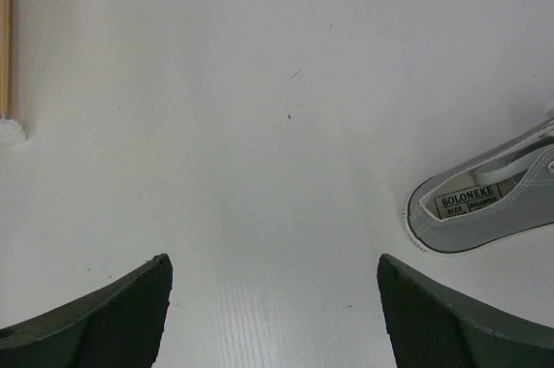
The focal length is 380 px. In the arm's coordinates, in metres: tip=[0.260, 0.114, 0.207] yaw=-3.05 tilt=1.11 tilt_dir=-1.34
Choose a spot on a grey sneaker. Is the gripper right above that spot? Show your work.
Grey sneaker: pixel (526, 185)
Spot straight below the gripper: (332, 282)
Offset right in the picture ≈ 0.141 m
Offset up in the picture ≈ 0.060 m
Picture right, in the arm's axes = (cos(yaw), sin(yaw)) = (cos(-3.05), sin(-3.05)) = (-0.996, -0.091)
Picture up, in the arm's axes = (-sin(yaw), cos(yaw)) = (0.091, -0.996)
Move = offset right × picture right + offset up × picture up = 0.141 × (-0.996, -0.091) + 0.060 × (0.091, -0.996) = (-0.135, -0.073) m
Target = tip + move = (0.260, 0.114) + (-0.135, -0.073) = (0.125, 0.041) m
Length of the move = √((-0.135)² + (-0.073)²) = 0.153 m
Lined up (within 0.02 m)? 0.153 ≥ 0.02, so no
